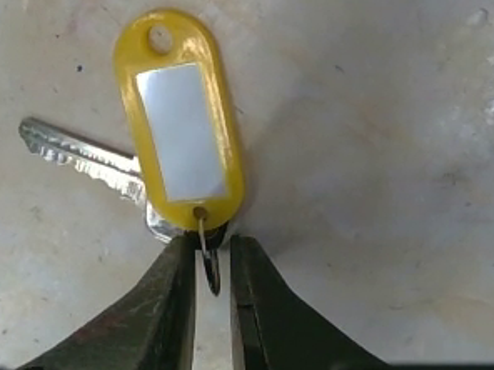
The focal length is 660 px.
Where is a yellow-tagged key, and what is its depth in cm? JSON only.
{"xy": [167, 62], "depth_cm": 13.6}
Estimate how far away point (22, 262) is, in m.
0.17
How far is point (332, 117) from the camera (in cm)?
13.5
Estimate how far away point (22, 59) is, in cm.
14.4
